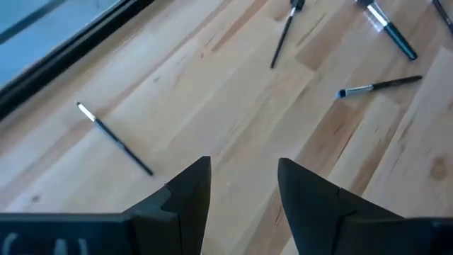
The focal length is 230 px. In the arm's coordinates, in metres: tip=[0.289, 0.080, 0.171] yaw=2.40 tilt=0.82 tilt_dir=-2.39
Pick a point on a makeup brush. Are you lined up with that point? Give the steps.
Makeup brush: at (347, 92)
Going straight down, the gripper lands at: (226, 214)
Gap right in the picture ≈ 0.168 m
Gap up in the picture ≈ 0.158 m
Picture right, in the arm's axes = (cos(yaw), sin(yaw)) = (cos(2.40), sin(2.40)) = (-0.737, 0.675)
Picture up, in the arm's axes = (-sin(yaw), cos(yaw)) = (-0.675, -0.737)
Move = gap right × picture right + gap up × picture up = 0.168 × (-0.737, 0.675) + 0.158 × (-0.675, -0.737) = (-0.230, -0.003) m
New position = tip + move = (0.289, 0.080) + (-0.230, -0.003) = (0.059, 0.077) m
Length of the move = √((-0.230)² + (-0.003)²) = 0.230 m
Lined up (within 0.02 m)? 0.230 ≥ 0.02, so no
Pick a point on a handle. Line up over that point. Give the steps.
Handle: at (391, 28)
Going straight down, the gripper lands at: (226, 214)
Gap right in the picture ≈ 0.257 m
Gap up in the picture ≈ 0.271 m
Picture right, in the arm's axes = (cos(yaw), sin(yaw)) = (cos(2.40), sin(2.40)) = (-0.737, 0.675)
Picture up, in the arm's axes = (-sin(yaw), cos(yaw)) = (-0.675, -0.737)
Move = gap right × picture right + gap up × picture up = 0.257 × (-0.737, 0.675) + 0.271 × (-0.675, -0.737) = (-0.372, -0.026) m
New position = tip + move = (0.289, 0.080) + (-0.372, -0.026) = (-0.083, 0.054) m
Length of the move = √((-0.372)² + (-0.026)²) = 0.373 m
Lined up before moving (within 0.02 m)? 0.373 ≥ 0.02, so no
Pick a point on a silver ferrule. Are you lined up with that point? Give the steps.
Silver ferrule: at (375, 10)
Going straight down, the gripper lands at: (226, 214)
Gap right in the picture ≈ 0.242 m
Gap up in the picture ≈ 0.310 m
Picture right, in the arm's axes = (cos(yaw), sin(yaw)) = (cos(2.40), sin(2.40)) = (-0.737, 0.675)
Picture up, in the arm's axes = (-sin(yaw), cos(yaw)) = (-0.675, -0.737)
Move = gap right × picture right + gap up × picture up = 0.242 × (-0.737, 0.675) + 0.310 × (-0.675, -0.737) = (-0.388, -0.065) m
New position = tip + move = (0.289, 0.080) + (-0.388, -0.065) = (-0.099, 0.015) m
Length of the move = √((-0.388)² + (-0.065)²) = 0.393 m
Lined up (within 0.02 m)? 0.393 ≥ 0.02, so no
